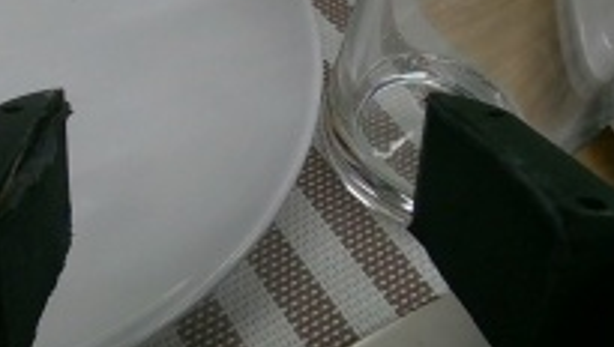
depth from camera for the surface at (339,327)
In millimeters, please. Tell me briefly.
=> The surface at (339,327) appears at a camera distance of 152 mm.
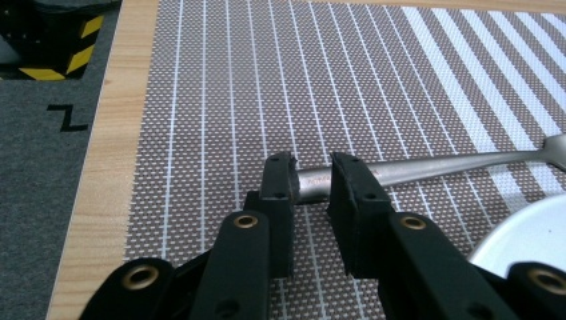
depth from camera for the fork located at (427,170)
In millimeters, please. Tell me briefly.
=> The fork located at (427,170) appears at a camera distance of 125 mm.
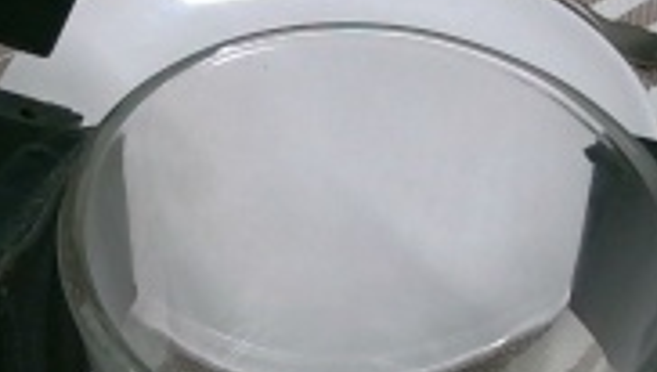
depth from camera for the surface at (92,348)
In millimeters, please. Tell me briefly.
=> The surface at (92,348) appears at a camera distance of 68 mm.
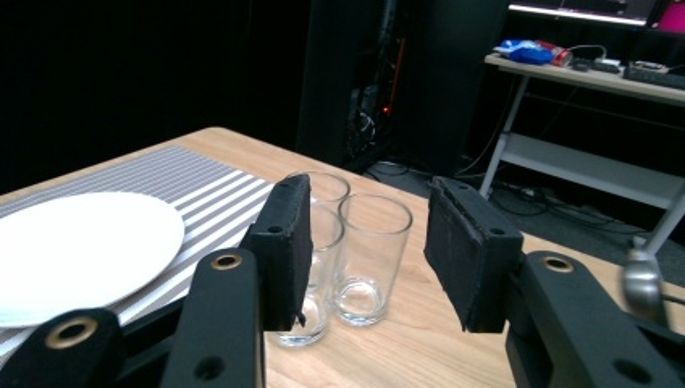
depth from camera for the surface at (611,286)
In millimeters, please. Tell me briefly.
=> The surface at (611,286) appears at a camera distance of 404 mm.
